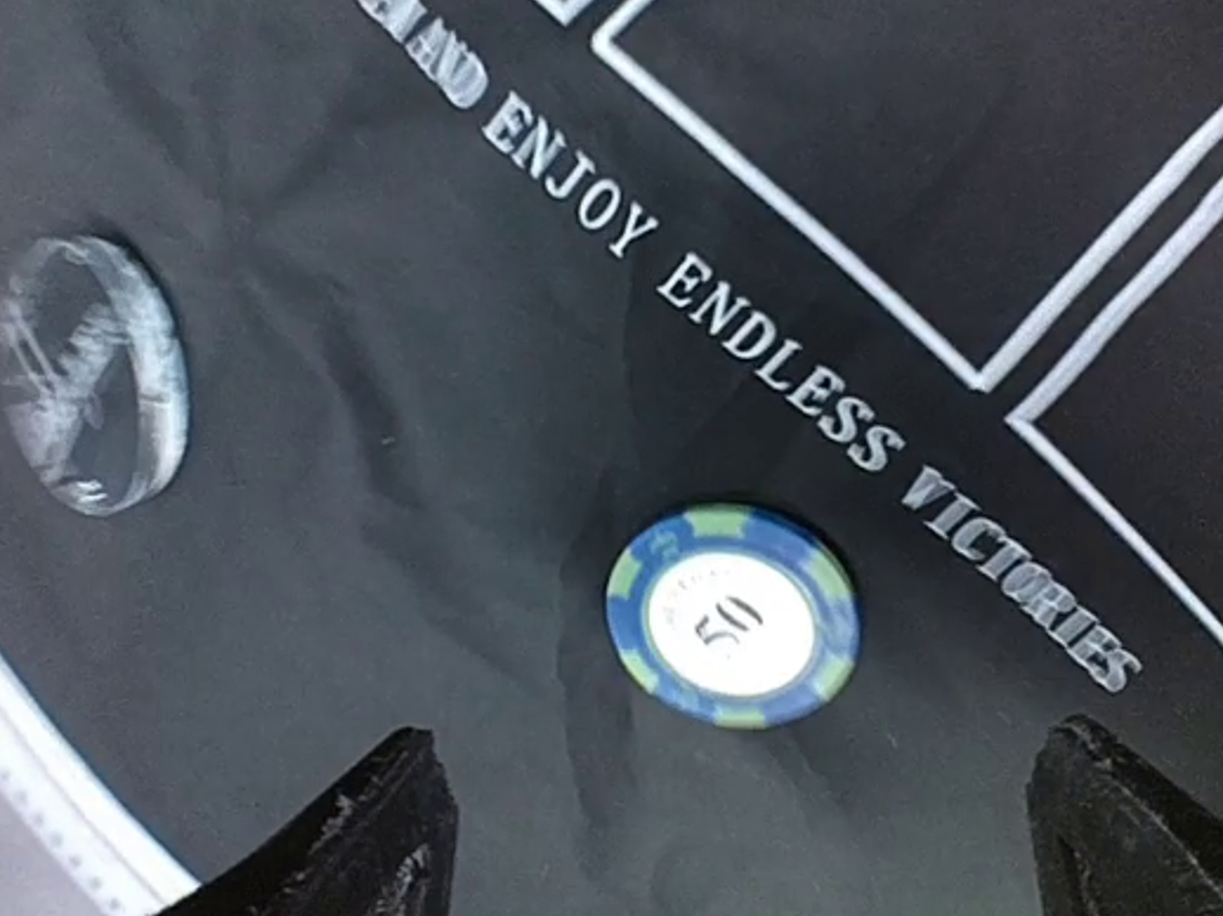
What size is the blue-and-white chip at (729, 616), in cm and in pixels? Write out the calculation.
Physical span ≈ 3.9 cm
Opposite edges: (607, 616), (855, 616)
Span in pixels = 855 - 607 = 248 px
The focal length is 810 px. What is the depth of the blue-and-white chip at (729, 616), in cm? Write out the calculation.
Depth = focal length * physical span / span in pixels = 810 * 3.9 / 248 = 12.7 cm
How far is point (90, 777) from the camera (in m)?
0.176
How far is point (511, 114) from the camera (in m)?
0.111
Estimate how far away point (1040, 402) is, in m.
0.108
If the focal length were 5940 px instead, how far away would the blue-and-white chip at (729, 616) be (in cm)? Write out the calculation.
Depth = focal length * physical span / span in pixels = 5940 * 3.9 / 248 = 93.4 cm
